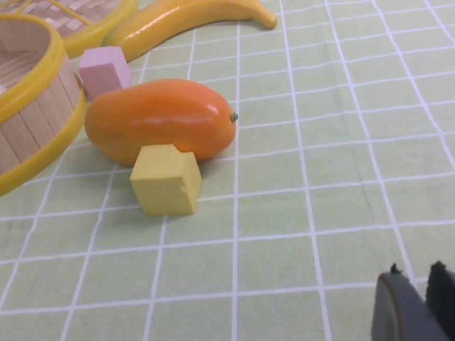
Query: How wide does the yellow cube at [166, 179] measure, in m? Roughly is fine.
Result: About 0.05 m.
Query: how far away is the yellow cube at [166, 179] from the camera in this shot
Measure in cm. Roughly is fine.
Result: About 31 cm.
